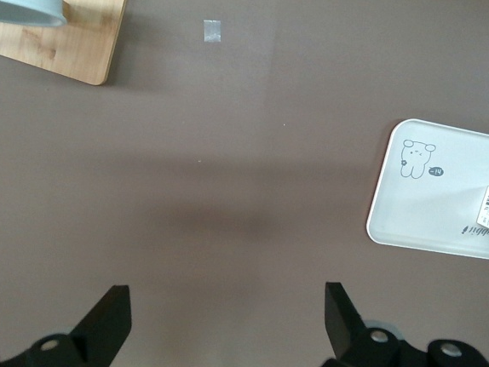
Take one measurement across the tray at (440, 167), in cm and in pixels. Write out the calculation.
Physical span ≈ 22.3 cm
Edges: (441, 252), (459, 128)
Span in pixels = √((459 - 441)² + (252 - 128)²) = 125 px
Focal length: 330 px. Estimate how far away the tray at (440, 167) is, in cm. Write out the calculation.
Distance = focal length · physical span / span in pixels = 330 · 22.3 / 125 = 58.9 cm
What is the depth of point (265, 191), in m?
0.54
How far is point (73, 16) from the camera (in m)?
0.45
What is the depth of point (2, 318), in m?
0.54
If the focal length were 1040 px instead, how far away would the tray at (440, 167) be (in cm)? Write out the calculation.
Distance = focal length · physical span / span in pixels = 1040 · 22.3 / 125 = 185.5 cm
